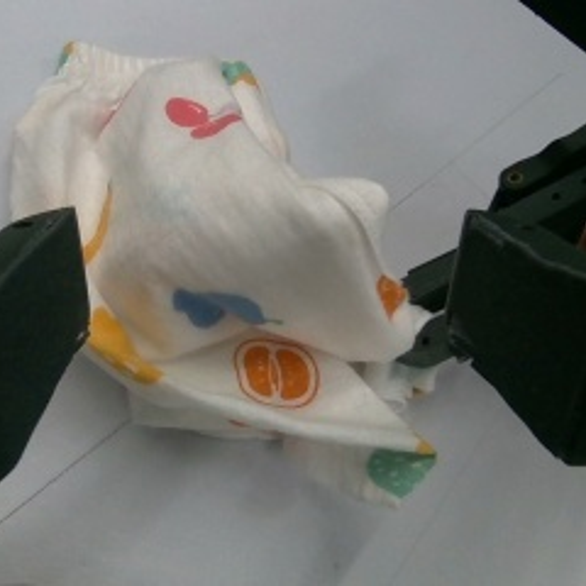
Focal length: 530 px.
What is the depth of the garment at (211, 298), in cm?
13.9
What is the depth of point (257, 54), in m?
0.283
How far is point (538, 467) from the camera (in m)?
0.204
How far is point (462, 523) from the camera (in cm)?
18.1
